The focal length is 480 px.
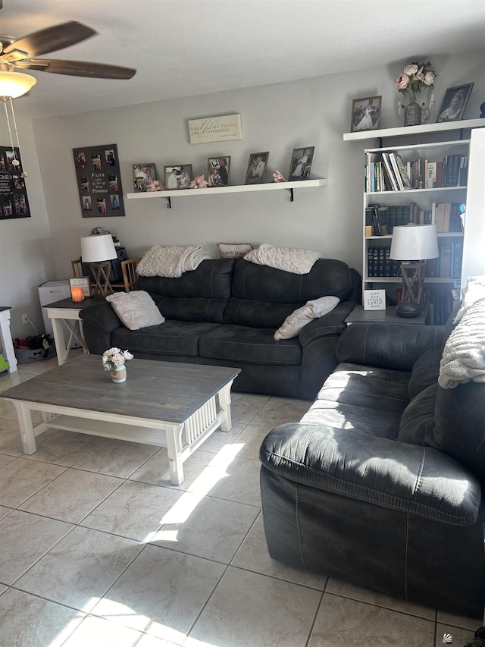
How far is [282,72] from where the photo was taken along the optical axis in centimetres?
369

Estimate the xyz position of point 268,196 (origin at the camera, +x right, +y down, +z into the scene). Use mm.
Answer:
(233, -1135, 4277)

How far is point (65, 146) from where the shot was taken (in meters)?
5.05

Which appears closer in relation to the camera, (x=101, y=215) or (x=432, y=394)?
(x=432, y=394)

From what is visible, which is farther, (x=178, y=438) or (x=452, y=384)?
(x=178, y=438)

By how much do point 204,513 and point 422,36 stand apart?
306 centimetres

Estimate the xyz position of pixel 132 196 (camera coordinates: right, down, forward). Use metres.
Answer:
(-1.03, -1.19, 4.51)

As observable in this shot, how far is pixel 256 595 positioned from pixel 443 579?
0.69 meters

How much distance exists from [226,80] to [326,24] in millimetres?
1310

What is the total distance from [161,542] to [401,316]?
7.31 feet

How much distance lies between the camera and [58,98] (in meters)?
4.14

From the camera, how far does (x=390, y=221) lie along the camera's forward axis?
3740mm

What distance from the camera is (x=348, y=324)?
3.33 metres

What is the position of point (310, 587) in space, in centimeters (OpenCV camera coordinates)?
(26, 103, 187)

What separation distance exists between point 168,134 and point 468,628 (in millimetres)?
4293

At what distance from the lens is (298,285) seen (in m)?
3.96

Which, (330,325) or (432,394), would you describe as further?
(330,325)

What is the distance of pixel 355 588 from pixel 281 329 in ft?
6.45

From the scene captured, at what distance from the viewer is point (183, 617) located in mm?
1776

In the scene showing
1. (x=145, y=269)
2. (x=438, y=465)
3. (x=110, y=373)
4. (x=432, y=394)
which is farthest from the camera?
(x=145, y=269)

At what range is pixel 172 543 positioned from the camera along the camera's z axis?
2.16 meters

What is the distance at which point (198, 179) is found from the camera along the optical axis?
4.31m

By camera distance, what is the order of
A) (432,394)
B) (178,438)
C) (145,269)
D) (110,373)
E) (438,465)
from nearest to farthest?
1. (438,465)
2. (432,394)
3. (178,438)
4. (110,373)
5. (145,269)
